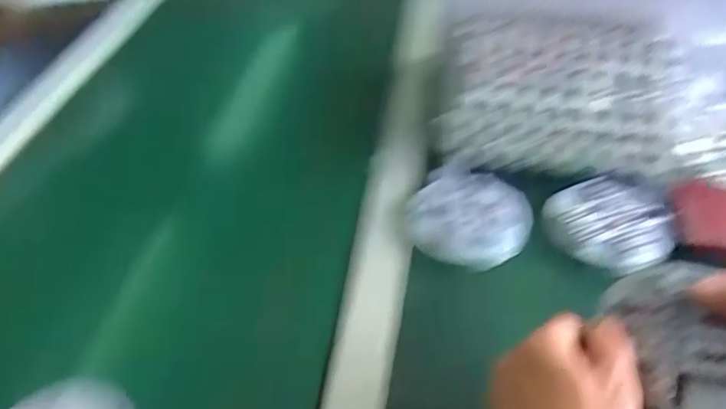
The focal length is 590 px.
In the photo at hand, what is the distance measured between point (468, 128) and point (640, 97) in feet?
0.587

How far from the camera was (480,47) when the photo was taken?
2.086 ft

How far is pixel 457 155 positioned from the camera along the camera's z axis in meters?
0.611

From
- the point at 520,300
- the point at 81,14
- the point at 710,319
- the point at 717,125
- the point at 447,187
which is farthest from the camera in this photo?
the point at 81,14

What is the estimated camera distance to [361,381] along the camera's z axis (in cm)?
45.6

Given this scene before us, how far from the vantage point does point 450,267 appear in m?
0.522

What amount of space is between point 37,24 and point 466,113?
0.824 meters

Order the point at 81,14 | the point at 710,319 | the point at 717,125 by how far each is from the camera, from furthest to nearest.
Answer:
the point at 81,14
the point at 717,125
the point at 710,319

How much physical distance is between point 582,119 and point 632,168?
0.250ft

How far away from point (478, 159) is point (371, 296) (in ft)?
0.659

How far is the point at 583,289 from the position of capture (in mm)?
523

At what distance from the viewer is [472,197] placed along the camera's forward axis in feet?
1.865

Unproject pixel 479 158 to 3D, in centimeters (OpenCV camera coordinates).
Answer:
(12.1, -4.8, 61.8)

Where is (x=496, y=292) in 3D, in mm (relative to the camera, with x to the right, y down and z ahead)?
(118, 78, 521)

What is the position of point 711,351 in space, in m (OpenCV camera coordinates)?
(0.217, 0.092, 0.368)

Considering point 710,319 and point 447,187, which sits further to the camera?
point 447,187

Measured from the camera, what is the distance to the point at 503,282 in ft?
1.722

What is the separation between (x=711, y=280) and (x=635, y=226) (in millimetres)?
162

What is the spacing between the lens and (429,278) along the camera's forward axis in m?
0.512

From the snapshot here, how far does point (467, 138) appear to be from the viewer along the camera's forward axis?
0.609m

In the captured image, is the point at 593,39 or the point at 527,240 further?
the point at 593,39

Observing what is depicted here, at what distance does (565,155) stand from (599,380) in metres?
0.303

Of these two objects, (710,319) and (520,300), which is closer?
(710,319)
